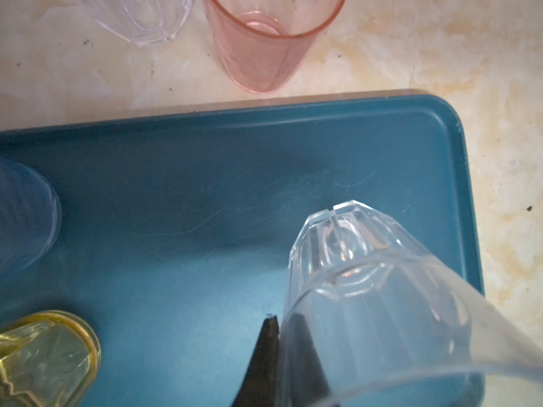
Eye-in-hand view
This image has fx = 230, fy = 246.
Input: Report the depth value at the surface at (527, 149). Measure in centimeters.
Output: About 22.3 cm from the camera.
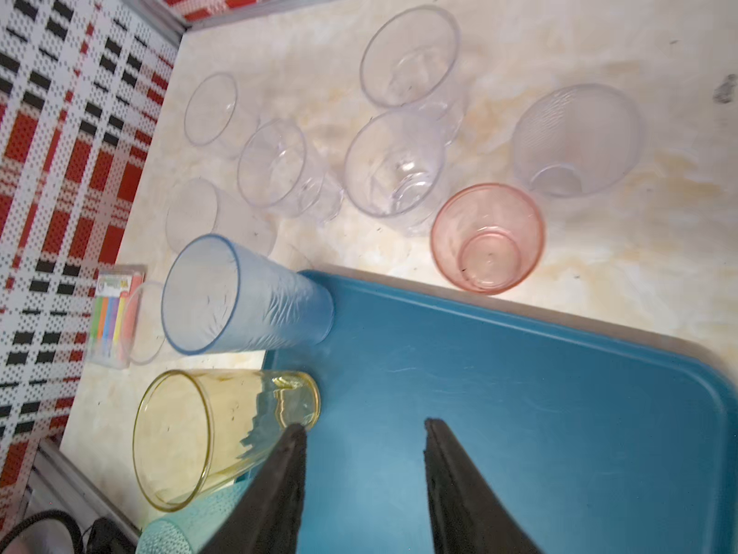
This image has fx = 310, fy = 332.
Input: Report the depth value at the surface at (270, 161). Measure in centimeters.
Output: About 33.3 cm from the camera.
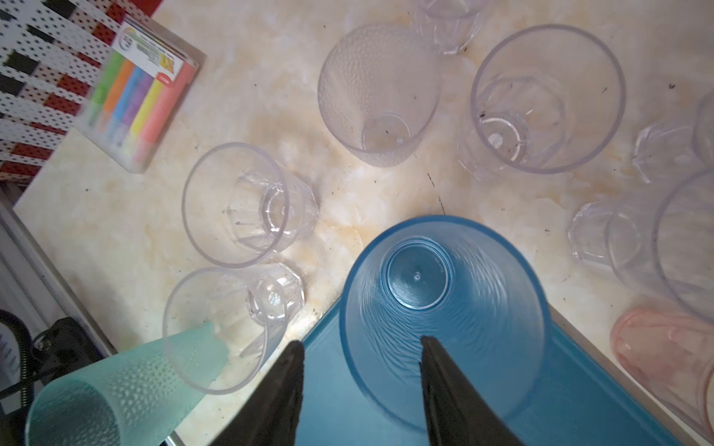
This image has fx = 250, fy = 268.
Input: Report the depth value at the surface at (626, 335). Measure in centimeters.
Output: About 20.6 cm from the camera.
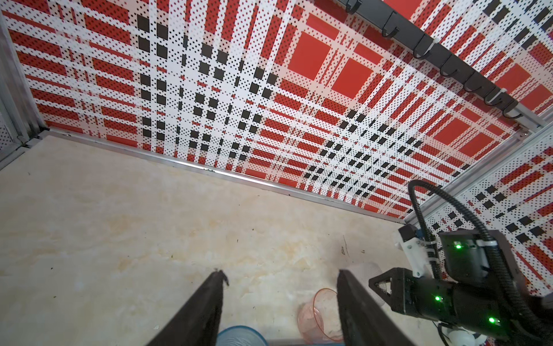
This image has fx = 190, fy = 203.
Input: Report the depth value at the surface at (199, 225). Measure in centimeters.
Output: About 42.6 cm from the camera.
